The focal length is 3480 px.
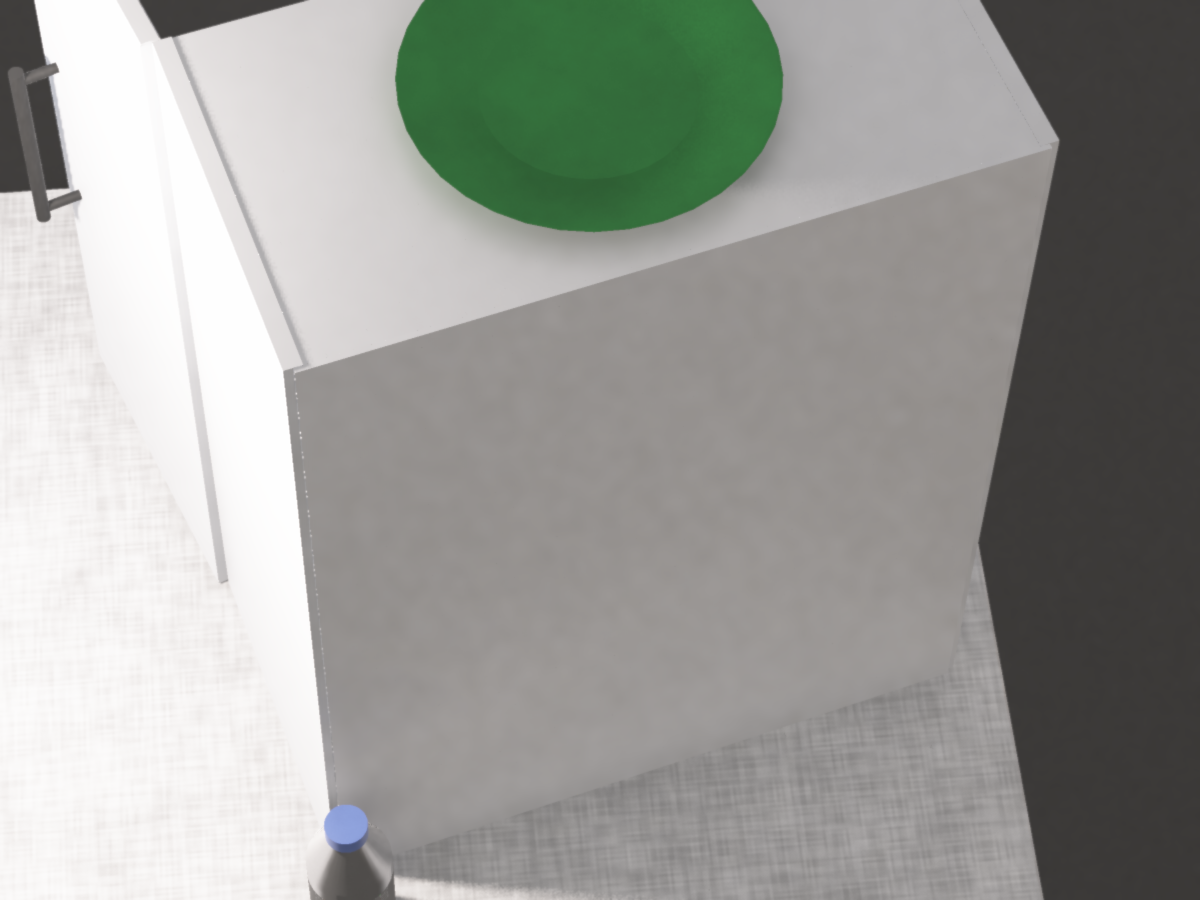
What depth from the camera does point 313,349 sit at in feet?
6.585

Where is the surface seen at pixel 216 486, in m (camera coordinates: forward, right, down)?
(2.542, -0.280, 0.027)

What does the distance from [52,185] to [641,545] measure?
1.806 m

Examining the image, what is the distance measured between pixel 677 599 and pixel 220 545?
1.361ft

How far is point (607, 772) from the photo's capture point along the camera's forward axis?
2.558 metres

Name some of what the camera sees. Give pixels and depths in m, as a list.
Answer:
- plate (589, 104): 2.104 m

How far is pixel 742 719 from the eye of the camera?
8.425 ft

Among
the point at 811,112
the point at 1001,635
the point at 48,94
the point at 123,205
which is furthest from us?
the point at 48,94

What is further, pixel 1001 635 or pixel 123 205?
pixel 1001 635

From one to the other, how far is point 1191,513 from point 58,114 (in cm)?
162.5

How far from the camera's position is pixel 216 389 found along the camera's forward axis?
235.4 cm

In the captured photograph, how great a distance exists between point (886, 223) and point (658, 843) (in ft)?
2.077

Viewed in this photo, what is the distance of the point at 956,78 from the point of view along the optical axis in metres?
2.125

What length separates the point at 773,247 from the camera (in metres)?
2.074

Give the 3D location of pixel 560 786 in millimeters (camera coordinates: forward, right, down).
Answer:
(2548, -29, 246)

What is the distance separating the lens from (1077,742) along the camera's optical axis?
3.577 m

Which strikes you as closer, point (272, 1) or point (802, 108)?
point (802, 108)

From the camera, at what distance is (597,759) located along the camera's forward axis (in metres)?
2.535
